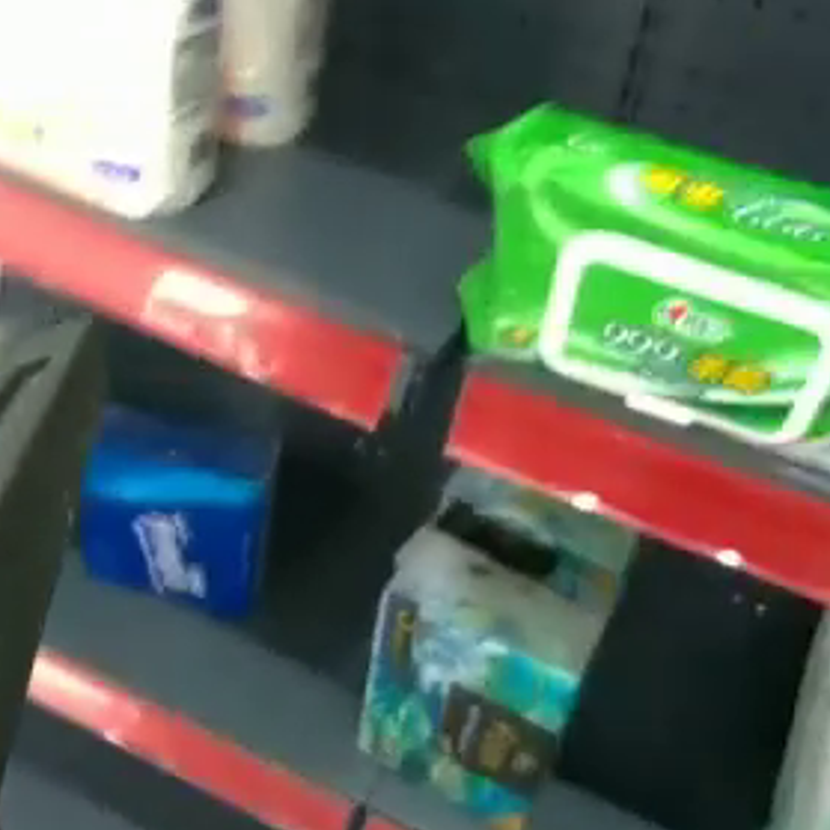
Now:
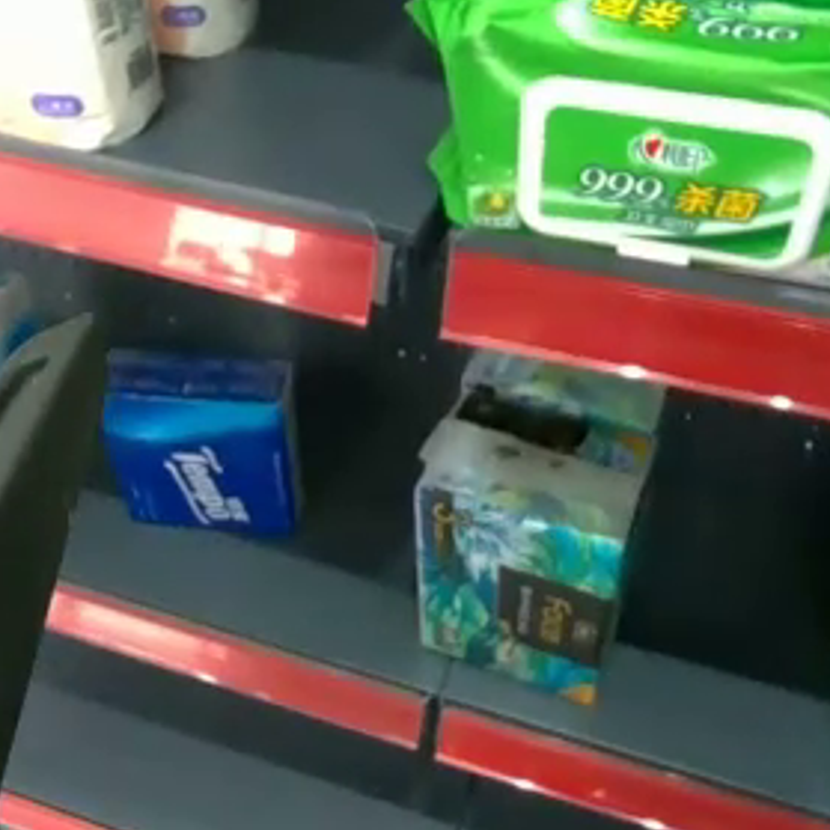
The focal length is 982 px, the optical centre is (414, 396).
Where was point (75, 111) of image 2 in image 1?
[132, 180]
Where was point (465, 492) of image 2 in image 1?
[432, 603]
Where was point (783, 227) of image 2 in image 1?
[784, 407]
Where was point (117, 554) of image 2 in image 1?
[68, 606]
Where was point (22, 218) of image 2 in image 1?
[49, 266]
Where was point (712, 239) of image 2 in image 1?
[716, 406]
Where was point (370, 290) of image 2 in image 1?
[384, 395]
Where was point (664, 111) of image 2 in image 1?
[692, 283]
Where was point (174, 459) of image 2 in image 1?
[141, 522]
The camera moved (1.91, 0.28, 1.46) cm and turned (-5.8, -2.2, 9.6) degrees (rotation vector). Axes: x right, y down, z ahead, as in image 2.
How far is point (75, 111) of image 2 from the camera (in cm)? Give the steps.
Same point in image 1: (132, 180)
Lens distortion: small
Corrected for the turn = (132, 180) rotated by (5.8, 2.2, -9.6) degrees = (125, 125)
Shift in x = 125 - 75 = 50 px
Pixels from centre = 125 - 414 = -289 px
Depth = (focal length * move right - pixels from centre * move ahead) / shift = (982 * 1.91 - (-289) * 1.46) / 50 = (1875.62 - (-421.94)) / 50 = 2297.56 / 50 = 46.0 cm
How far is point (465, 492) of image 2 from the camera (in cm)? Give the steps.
Same point in image 1: (432, 603)
Lens distortion: small
Corrected for the turn = (432, 603) rotated by (5.8, 2.2, -9.6) degrees = (495, 493)
Shift in x = 495 - 465 = 30 px
Pixels from centre = 495 - 414 = 81 px
Depth = (focal length * move right - pixels from centre * move ahead) / shift = (982 * 1.91 - 81 * 1.46) / 30 = (1875.62 - 118.26) / 30 = 1757.36 / 30 = 58.6 cm
